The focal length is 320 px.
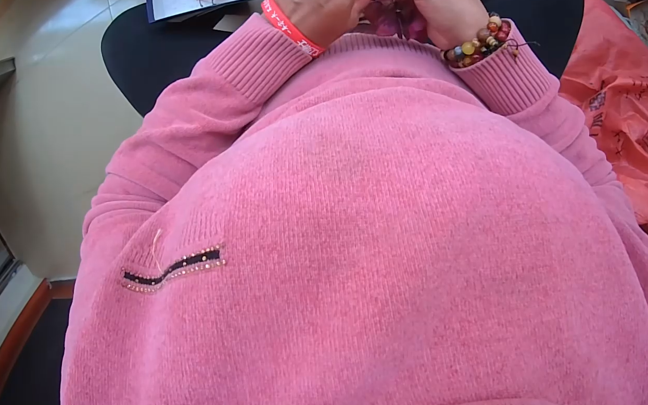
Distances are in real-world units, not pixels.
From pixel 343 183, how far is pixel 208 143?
15.9cm

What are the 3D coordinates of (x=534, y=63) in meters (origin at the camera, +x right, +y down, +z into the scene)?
(0.174, -0.117, 0.205)

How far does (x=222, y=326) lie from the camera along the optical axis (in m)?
0.11

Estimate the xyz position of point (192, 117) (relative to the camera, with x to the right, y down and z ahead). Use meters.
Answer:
(-0.106, -0.067, 0.233)

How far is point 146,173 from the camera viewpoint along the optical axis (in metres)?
0.23

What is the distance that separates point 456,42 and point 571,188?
15.4cm

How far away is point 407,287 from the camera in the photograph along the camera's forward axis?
0.364ft

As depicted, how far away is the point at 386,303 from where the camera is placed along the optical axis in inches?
4.32

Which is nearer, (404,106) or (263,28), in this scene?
(404,106)

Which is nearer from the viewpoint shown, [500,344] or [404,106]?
[500,344]

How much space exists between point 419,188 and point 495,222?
0.122 feet

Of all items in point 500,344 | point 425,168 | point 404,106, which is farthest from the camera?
point 404,106

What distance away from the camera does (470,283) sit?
11.9cm

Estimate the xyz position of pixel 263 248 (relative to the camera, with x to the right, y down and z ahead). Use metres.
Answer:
(-0.024, 0.018, 0.125)

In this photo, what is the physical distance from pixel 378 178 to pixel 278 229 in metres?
0.05

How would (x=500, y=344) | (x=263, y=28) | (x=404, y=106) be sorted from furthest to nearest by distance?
1. (x=263, y=28)
2. (x=404, y=106)
3. (x=500, y=344)

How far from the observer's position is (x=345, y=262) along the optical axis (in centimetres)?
12.5

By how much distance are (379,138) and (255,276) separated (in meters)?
0.09

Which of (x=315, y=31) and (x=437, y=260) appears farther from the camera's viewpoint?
(x=315, y=31)

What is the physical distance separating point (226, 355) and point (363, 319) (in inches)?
2.13

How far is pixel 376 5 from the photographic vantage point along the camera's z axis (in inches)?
9.42

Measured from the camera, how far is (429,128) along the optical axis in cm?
15.1

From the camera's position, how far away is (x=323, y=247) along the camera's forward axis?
12.6 cm
